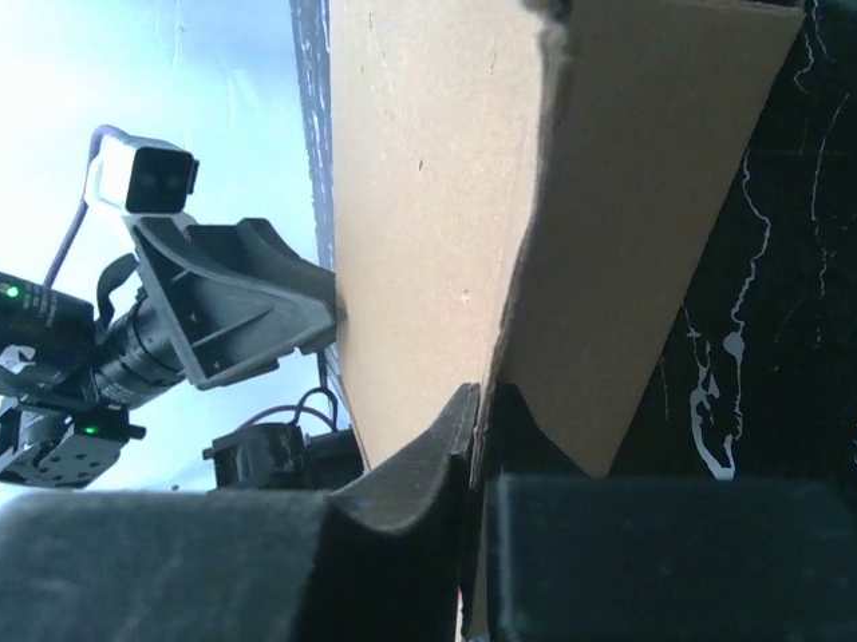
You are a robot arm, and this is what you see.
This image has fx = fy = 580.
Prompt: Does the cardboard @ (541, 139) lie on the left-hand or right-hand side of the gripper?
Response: right

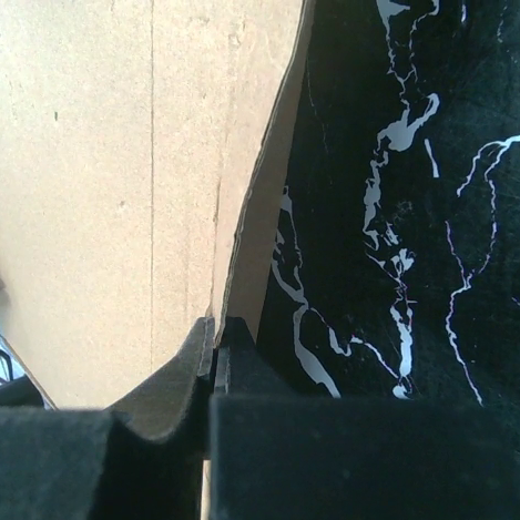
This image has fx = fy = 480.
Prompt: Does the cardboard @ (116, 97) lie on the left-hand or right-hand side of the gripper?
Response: left

